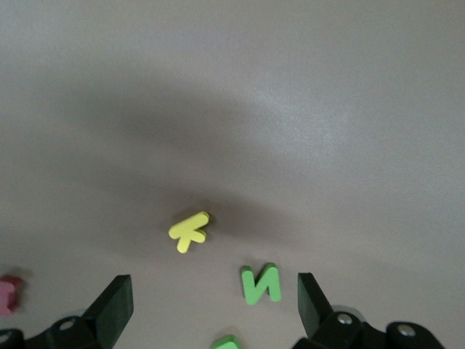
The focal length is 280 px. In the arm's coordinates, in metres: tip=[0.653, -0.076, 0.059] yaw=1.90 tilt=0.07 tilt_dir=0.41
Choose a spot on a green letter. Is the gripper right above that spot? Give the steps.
Green letter: at (269, 279)
Where the gripper would land: (219, 235)
Error right in the picture ≈ 0.040 m
Error up in the picture ≈ -0.036 m
Picture right, in the arm's axes = (cos(yaw), sin(yaw)) = (cos(1.90), sin(1.90)) = (-0.323, 0.946)
Picture up, in the arm's axes = (-sin(yaw), cos(yaw)) = (-0.946, -0.323)
Move = error right × picture right + error up × picture up = 0.040 × (-0.323, 0.946) + (-0.036) × (-0.946, -0.323) = (0.021, 0.049) m
Goal = tip + move = (0.653, -0.076) + (0.021, 0.049) = (0.674, -0.027) m
Distance to move = √(0.021² + 0.049²) = 0.053 m
Lined up (within 0.02 m)? 0.053 ≥ 0.02, so no
